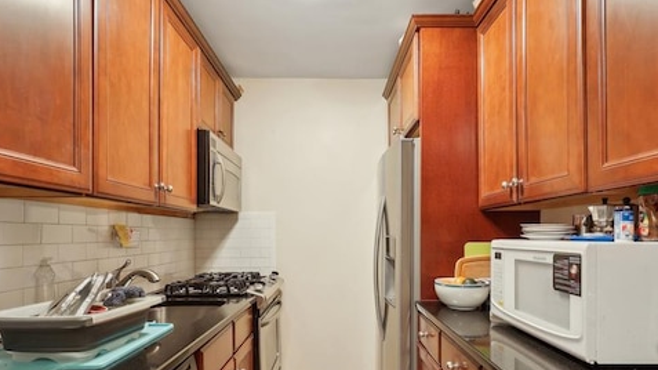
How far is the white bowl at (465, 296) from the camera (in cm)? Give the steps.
Opposite edges: (434, 289), (489, 293)
Physical size ≈ 26.1 cm
Apparent size = sqrt((489 - 434)^2 + (293 - 289)^2) = 55 px
Focal length ≈ 400 px
Distance from the camera = focal length * physical size / apparent size = 400 * 26.1 / 55 = 189.8 cm
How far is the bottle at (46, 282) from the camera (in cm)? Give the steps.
Opposite edges: (44, 257), (44, 301)
Physical size ≈ 16.9 cm
Apparent size = 301 - 257 = 44 px
Distance from the camera = focal length * physical size / apparent size = 400 * 16.9 / 44 = 153.6 cm
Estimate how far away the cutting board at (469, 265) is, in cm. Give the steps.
Opposite edges: (454, 267), (490, 267)
Physical size ≈ 18.0 cm
Apparent size = 490 - 454 = 36 px
Distance from the camera = focal length * physical size / apparent size = 400 * 18.0 / 36 = 200.0 cm
